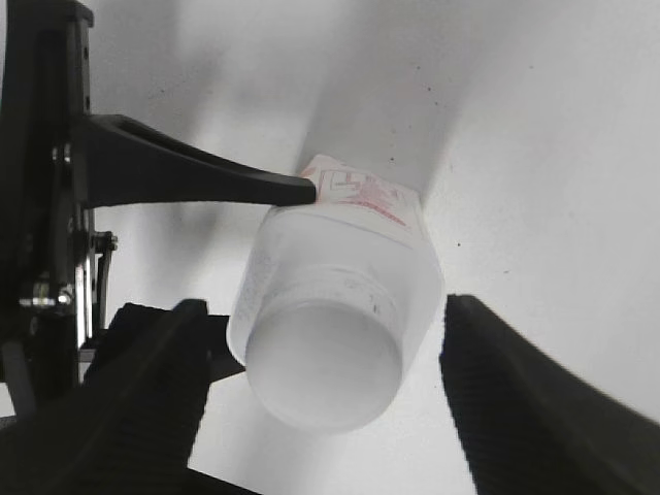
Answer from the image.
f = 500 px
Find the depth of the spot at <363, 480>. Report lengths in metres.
Approx. 0.285 metres.
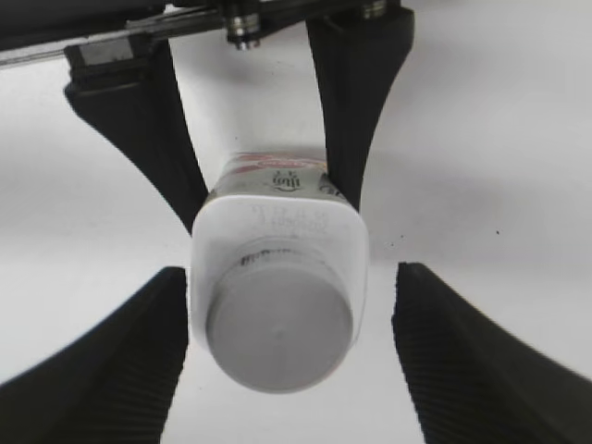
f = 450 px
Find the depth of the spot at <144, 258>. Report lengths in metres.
Approx. 0.240 metres.
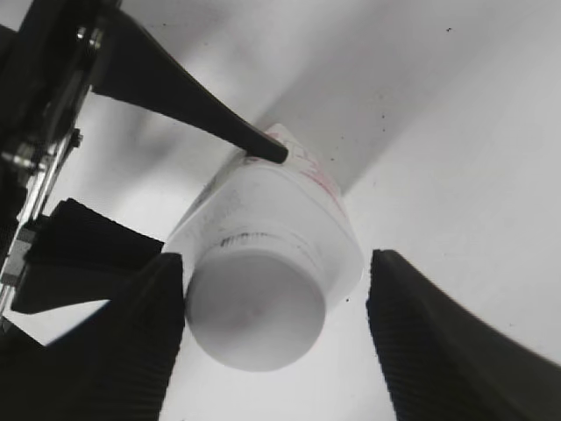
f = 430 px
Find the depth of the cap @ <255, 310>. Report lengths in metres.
Approx. 0.112 metres.
